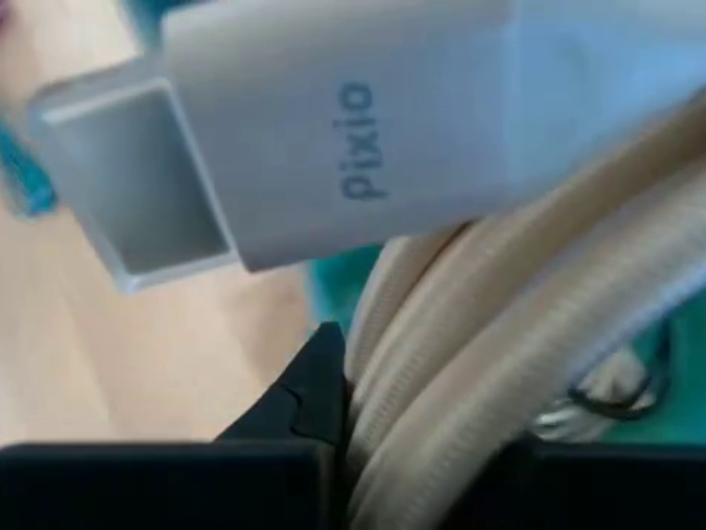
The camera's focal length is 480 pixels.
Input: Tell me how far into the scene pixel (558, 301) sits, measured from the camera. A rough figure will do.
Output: 0.06 meters
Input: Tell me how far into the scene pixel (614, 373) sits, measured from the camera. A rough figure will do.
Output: 0.30 meters
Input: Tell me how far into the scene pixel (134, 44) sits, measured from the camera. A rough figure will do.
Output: 0.41 meters
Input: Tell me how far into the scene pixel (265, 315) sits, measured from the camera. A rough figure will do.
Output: 0.32 meters
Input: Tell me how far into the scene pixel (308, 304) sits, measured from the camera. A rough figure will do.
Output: 0.33 meters
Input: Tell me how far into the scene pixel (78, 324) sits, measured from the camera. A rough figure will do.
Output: 0.30 meters
